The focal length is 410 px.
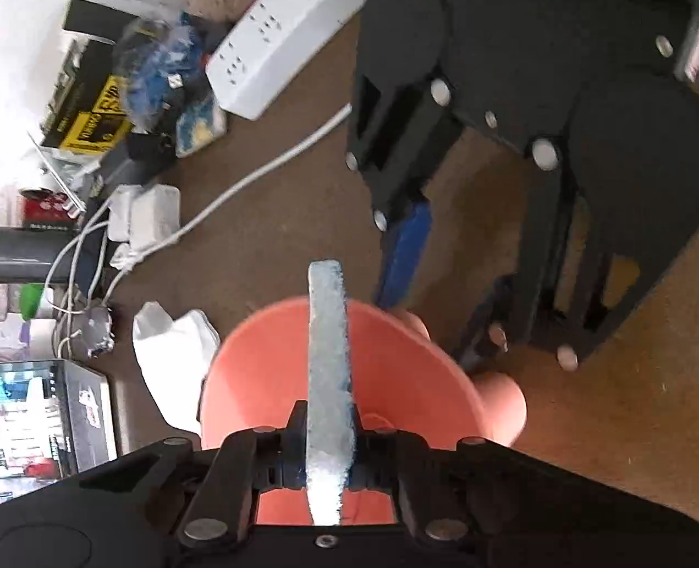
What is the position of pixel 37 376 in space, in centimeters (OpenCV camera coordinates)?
(-53.5, 15.2, 53.9)

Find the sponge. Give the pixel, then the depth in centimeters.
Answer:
(328, 346), 11.0 centimeters

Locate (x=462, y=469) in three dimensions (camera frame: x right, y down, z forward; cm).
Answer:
(2.7, 4.3, 8.6)

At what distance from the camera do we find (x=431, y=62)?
11.1 cm

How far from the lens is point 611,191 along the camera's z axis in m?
0.082

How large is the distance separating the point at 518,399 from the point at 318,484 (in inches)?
4.22

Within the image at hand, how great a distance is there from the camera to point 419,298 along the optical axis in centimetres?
20.7

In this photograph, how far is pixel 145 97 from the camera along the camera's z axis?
0.342 metres

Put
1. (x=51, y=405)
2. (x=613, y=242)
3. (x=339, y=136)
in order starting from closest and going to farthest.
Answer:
(x=613, y=242) → (x=339, y=136) → (x=51, y=405)

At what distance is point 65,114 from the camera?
35.8cm

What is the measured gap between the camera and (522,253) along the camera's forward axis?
0.360 ft

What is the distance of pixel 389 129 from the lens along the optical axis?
143mm

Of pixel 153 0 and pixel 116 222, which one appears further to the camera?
pixel 116 222

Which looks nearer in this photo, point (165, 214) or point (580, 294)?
point (580, 294)

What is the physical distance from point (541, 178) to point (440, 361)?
0.220ft

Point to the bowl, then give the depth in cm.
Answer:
[262, 379], 17.3 cm

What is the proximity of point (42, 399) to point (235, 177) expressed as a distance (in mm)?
578

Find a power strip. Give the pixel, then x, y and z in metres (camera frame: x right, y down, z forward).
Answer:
[284, 32], at (-0.040, -0.168, 0.234)

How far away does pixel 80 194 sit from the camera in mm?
545

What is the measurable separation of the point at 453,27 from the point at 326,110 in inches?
6.23
